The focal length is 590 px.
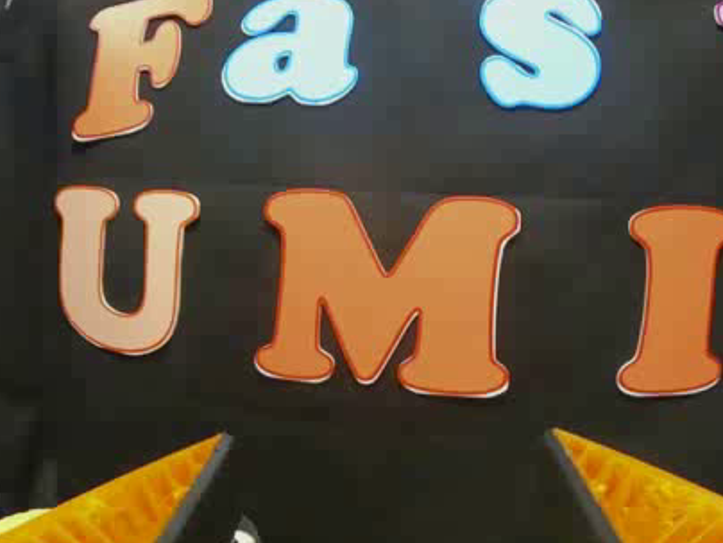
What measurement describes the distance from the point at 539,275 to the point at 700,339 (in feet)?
0.80

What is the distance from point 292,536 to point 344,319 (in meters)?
0.39

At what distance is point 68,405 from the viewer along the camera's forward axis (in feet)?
3.00

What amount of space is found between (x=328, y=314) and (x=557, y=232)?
0.33 metres

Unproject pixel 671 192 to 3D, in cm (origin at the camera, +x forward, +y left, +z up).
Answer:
(69.6, -41.2, 11.0)

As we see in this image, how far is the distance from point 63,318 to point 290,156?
0.51 m

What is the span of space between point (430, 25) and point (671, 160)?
410 millimetres

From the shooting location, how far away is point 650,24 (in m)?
0.71

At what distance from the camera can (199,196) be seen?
849mm

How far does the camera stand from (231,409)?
32.46 inches

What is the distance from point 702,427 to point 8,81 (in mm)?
1364

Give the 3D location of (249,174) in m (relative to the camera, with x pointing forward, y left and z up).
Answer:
(0.832, 0.164, 0.158)

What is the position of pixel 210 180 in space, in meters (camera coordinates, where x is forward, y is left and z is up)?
(0.848, 0.227, 0.152)

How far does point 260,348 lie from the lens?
0.82m

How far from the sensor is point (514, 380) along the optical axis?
28.83 inches

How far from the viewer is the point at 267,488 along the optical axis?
0.81 meters

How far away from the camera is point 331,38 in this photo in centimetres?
81.4

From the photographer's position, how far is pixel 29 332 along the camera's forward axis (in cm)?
94.5
